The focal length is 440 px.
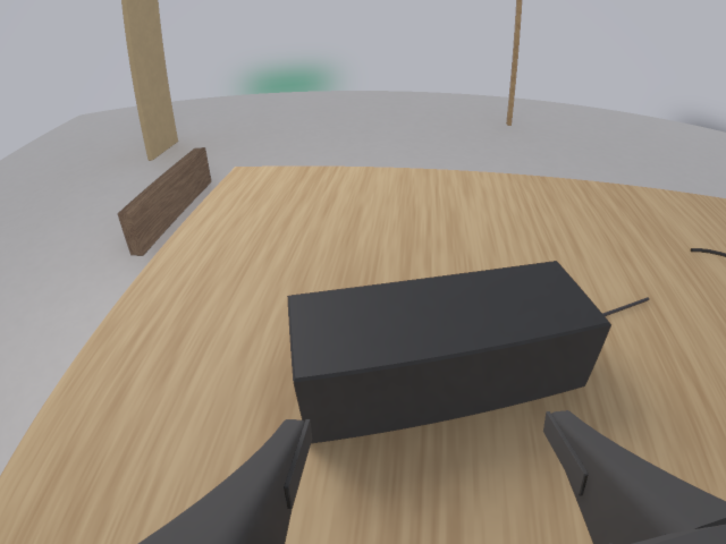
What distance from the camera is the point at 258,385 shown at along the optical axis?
0.779 ft

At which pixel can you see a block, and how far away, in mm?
[439, 348], 189 mm

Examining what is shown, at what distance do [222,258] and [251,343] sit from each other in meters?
0.11

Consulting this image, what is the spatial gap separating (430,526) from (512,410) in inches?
3.10

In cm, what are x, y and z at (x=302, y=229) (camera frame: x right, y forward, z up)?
(-5.3, 37.9, 3.7)

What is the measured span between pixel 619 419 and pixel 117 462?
268 millimetres

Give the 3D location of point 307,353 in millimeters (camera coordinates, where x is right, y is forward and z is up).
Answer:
(-24, 189, -35)

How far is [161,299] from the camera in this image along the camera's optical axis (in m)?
0.30

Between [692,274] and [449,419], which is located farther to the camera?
[692,274]

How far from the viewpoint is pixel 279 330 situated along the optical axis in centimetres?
27.5

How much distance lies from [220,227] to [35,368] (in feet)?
4.68

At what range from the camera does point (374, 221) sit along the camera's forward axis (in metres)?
0.39

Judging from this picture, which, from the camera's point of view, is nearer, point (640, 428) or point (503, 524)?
point (503, 524)

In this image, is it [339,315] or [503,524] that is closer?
[503,524]

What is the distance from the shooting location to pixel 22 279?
1.73 m

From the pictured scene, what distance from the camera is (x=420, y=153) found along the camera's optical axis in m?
2.75

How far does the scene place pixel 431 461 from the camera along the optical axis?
195mm

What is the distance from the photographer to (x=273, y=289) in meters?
0.31
